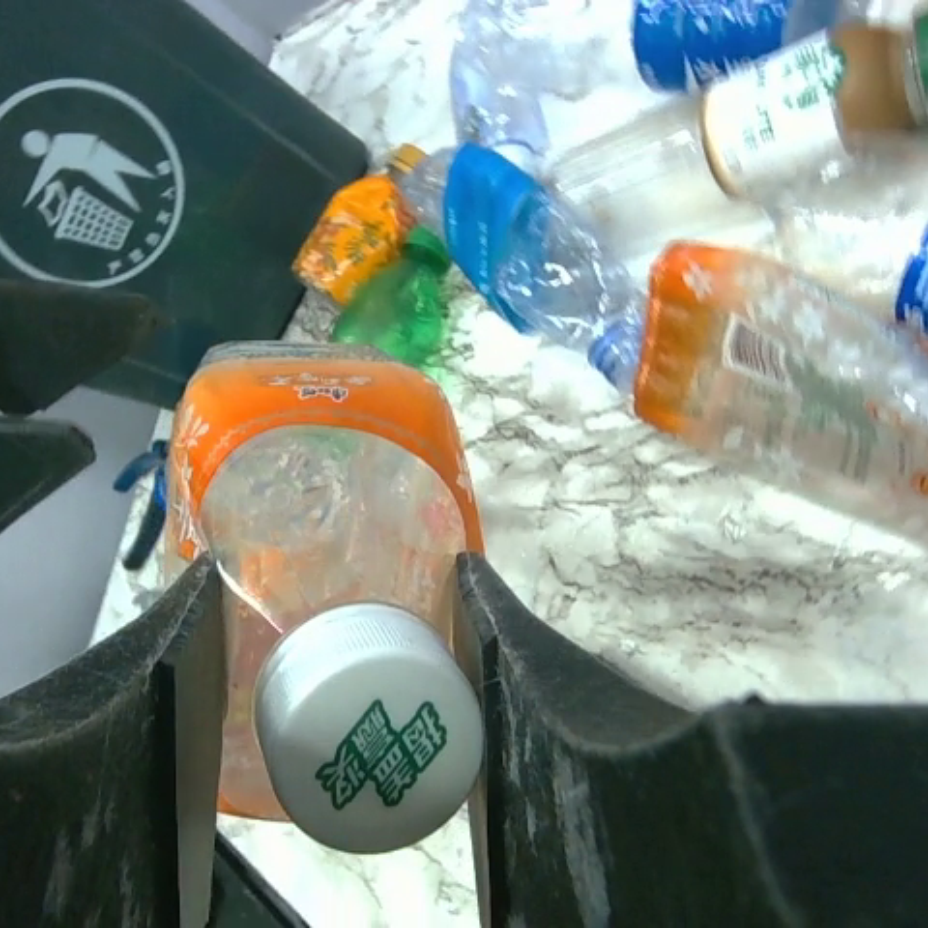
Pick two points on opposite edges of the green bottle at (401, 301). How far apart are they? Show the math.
Physical size: about 5.7 cm
Opposite edges: (371, 278), (443, 332)
Apparent size = sqrt((443 - 371)^2 + (332 - 278)^2) = 90 px
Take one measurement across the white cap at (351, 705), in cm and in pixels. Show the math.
Physical size: about 3.2 cm
Opposite edges: (303, 627), (431, 832)
Apparent size = sqrt((431 - 303)^2 + (832 - 627)^2) = 242 px
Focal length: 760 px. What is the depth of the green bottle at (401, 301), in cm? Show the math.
Distance from the camera = focal length * physical size / apparent size = 760 * 5.7 / 90 = 48.1 cm
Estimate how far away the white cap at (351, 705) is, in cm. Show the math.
Distance from the camera = focal length * physical size / apparent size = 760 * 3.2 / 242 = 10.0 cm
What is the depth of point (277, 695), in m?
0.098
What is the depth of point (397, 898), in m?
0.397
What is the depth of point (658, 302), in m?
0.311
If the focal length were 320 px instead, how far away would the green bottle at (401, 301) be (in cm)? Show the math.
Distance from the camera = focal length * physical size / apparent size = 320 * 5.7 / 90 = 20.3 cm
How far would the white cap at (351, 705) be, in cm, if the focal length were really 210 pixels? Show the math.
Distance from the camera = focal length * physical size / apparent size = 210 * 3.2 / 242 = 2.8 cm
